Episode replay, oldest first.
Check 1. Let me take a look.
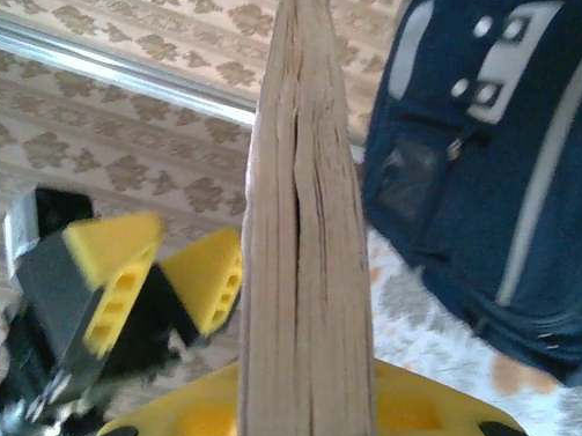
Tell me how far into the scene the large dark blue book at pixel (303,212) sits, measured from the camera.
Relative to the camera, the large dark blue book at pixel (303,212) sits at a depth of 6.5cm.
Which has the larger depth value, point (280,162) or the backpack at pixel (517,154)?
When point (280,162) and the backpack at pixel (517,154) are compared by camera distance, the farther is the backpack at pixel (517,154).
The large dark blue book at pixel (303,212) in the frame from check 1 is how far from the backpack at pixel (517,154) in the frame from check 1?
Measured in 3D, the distance from the backpack at pixel (517,154) in the frame from check 1 to the large dark blue book at pixel (303,212) in the frame from check 1 is 31.7cm.
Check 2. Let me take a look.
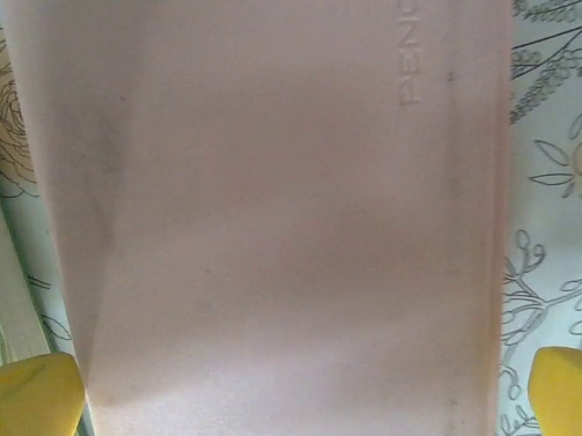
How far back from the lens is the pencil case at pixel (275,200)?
From where the picture was taken, the pencil case at pixel (275,200) is about 7.9cm away.
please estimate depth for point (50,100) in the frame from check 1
Point (50,100) in the frame from check 1 appears at a camera distance of 77.8cm.
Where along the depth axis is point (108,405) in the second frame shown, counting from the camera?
From the lens, point (108,405) in the second frame shown is about 9.2cm away.
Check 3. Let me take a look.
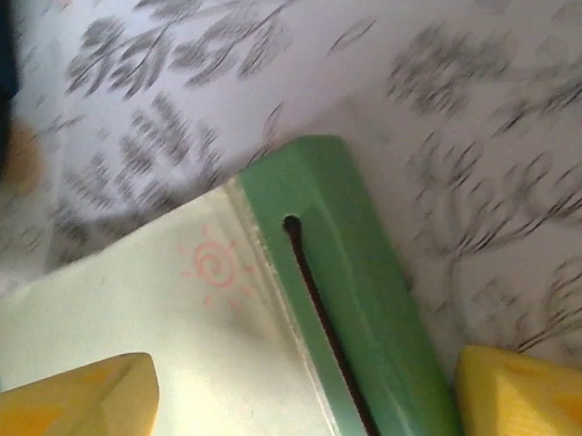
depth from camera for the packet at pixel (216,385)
Seen from the camera, the packet at pixel (216,385) lies at a depth of 11.4cm.
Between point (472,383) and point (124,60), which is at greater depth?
Seen from the camera, of point (472,383) and point (124,60) the further one is point (124,60).
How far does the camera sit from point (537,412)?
The camera is separated from point (537,412) by 6.5cm.
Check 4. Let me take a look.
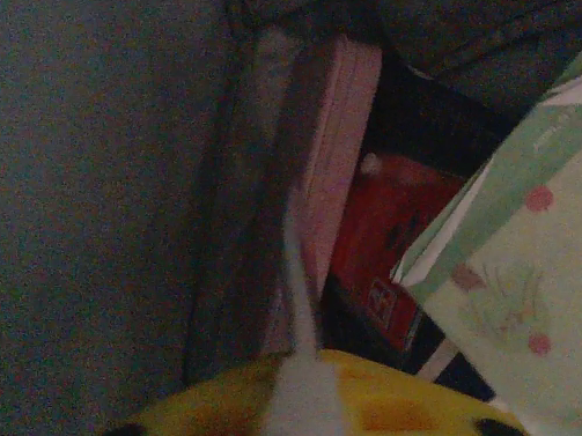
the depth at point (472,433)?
Measured from the camera, point (472,433) is 6.1cm away.
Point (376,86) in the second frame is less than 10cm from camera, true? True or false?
true
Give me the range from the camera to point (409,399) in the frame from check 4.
The distance between the lens and point (409,399) in the frame from check 4 is 7.1cm.
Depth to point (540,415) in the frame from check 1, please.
The depth of point (540,415) in the frame from check 1 is 35.0cm.
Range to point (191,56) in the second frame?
The z-distance from the camera to point (191,56) in the second frame is 7.2cm.
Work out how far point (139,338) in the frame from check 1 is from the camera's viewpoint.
The depth of point (139,338) in the frame from check 1 is 25.8cm.
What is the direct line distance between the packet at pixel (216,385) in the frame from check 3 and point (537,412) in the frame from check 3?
The 3D distance between the packet at pixel (216,385) in the frame from check 3 and point (537,412) in the frame from check 3 comes to 7.4cm.
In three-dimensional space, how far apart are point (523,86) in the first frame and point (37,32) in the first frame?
As the crow flies, point (523,86) in the first frame to point (37,32) in the first frame is 77.6cm.
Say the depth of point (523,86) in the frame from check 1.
From the lens, point (523,86) in the frame from check 1 is about 35.8cm away.
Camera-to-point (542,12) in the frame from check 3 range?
Point (542,12) in the frame from check 3 is at a depth of 7.7cm.
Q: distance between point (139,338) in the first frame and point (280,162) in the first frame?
As the crow flies, point (139,338) in the first frame to point (280,162) in the first frame is 22.2cm.
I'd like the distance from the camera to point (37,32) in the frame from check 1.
The distance from the camera to point (37,32) in the frame from check 1 is 76.6cm.
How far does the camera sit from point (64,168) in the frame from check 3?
The z-distance from the camera to point (64,168) in the frame from check 3 is 15.8cm.
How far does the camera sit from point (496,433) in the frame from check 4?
The distance from the camera to point (496,433) in the frame from check 4 is 6.1cm.
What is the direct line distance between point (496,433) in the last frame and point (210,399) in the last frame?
From point (496,433) in the last frame to point (210,399) in the last frame it is 4.2cm.
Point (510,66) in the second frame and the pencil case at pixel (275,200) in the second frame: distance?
A string stretched from point (510,66) in the second frame to the pencil case at pixel (275,200) in the second frame would measure 6.7cm.
